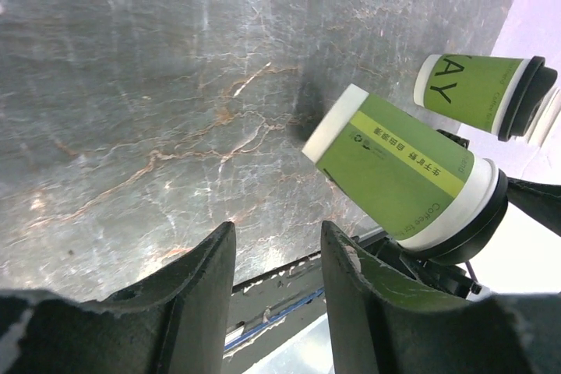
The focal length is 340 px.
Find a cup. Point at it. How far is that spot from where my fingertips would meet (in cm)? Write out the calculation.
Where the fingertips would meet: pixel (276, 230), depth ~ 14.9 cm
Cup: pixel (483, 89), depth ~ 34.7 cm
Ahead = object depth - fingertip depth = 34.7 - 14.9 = 19.8 cm
Right of the fingertips ~ 21.2 cm
Down from the fingertips ~ -12.1 cm
Total distance = sqrt(ahead**2 + right**2 + down**2) = sqrt(19.8**2 + 21.2**2 + (-12.1)**2) = 31.4 cm
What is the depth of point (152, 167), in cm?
17.2
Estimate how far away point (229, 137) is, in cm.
20.5
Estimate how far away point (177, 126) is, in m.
0.173
